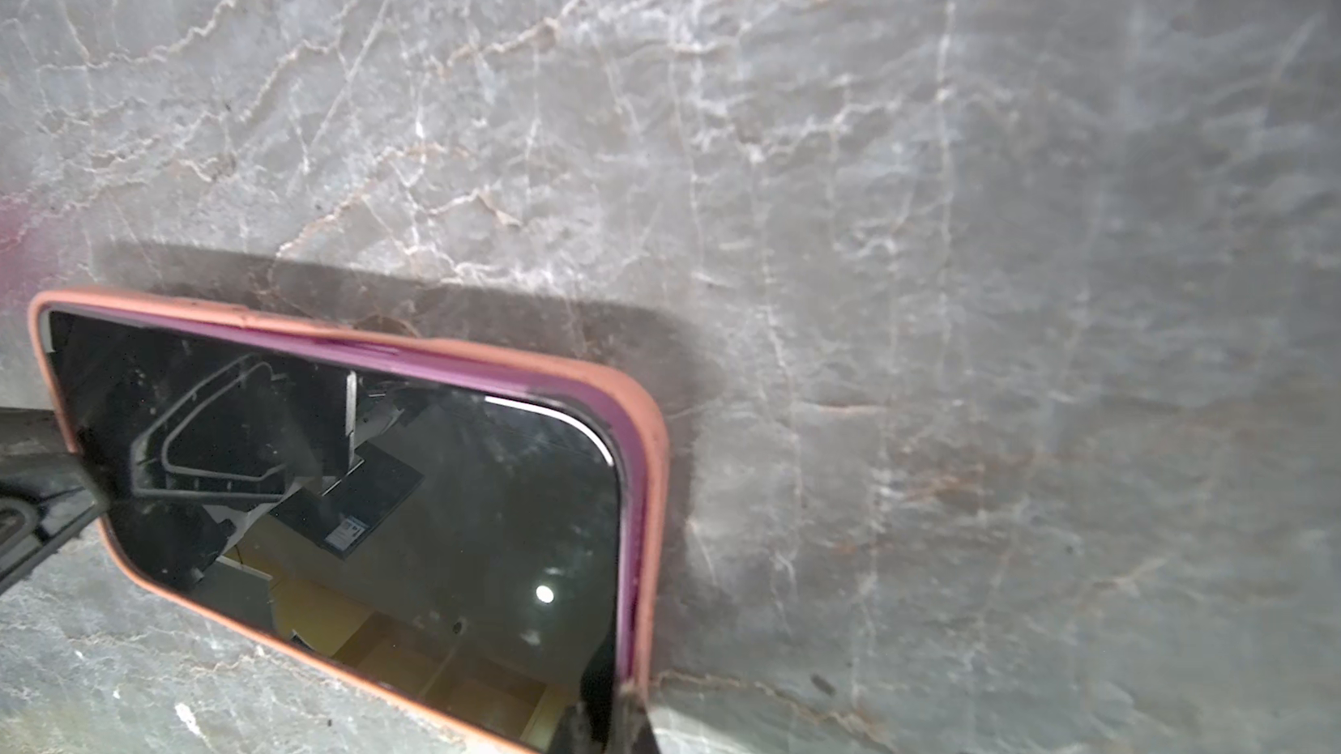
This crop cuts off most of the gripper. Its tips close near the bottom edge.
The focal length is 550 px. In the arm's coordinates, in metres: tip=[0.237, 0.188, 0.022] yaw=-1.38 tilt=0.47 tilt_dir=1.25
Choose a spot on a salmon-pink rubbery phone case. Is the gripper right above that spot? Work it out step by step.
Salmon-pink rubbery phone case: at (652, 497)
Spot straight below the gripper: (609, 709)
Gap right in the image ~ 0.007 m
Gap up in the image ~ 0.038 m
Image right, in the arm's axes = (cos(yaw), sin(yaw)) = (cos(-1.38), sin(-1.38)) = (0.190, -0.982)
Image up, in the arm's axes = (-sin(yaw), cos(yaw)) = (0.982, 0.190)
Move = gap right * image right + gap up * image up = 0.007 * (0.190, -0.982) + 0.038 * (0.982, 0.190) = (0.039, 0.000) m
Target = tip + move = (0.237, 0.188) + (0.039, 0.000) = (0.276, 0.188) m
Length of the move = sqrt(0.039**2 + 0.000**2) = 0.039 m
Lined up (within 0.02 m)? 0.039 >= 0.02, so no
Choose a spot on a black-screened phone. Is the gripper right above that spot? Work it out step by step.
Black-screened phone: at (409, 530)
Spot straight below the gripper: (609, 709)
Gap right in the image ~ -0.042 m
Gap up in the image ~ 0.026 m
Image right, in the arm's axes = (cos(yaw), sin(yaw)) = (cos(-1.38), sin(-1.38)) = (0.190, -0.982)
Image up, in the arm's axes = (-sin(yaw), cos(yaw)) = (0.982, 0.190)
Move = gap right * image right + gap up * image up = -0.042 * (0.190, -0.982) + 0.026 * (0.982, 0.190) = (0.018, 0.046) m
Target = tip + move = (0.237, 0.188) + (0.018, 0.046) = (0.255, 0.234) m
Length of the move = sqrt(0.018**2 + 0.046**2) = 0.049 m
Lined up (within 0.02 m)? 0.049 >= 0.02, so no
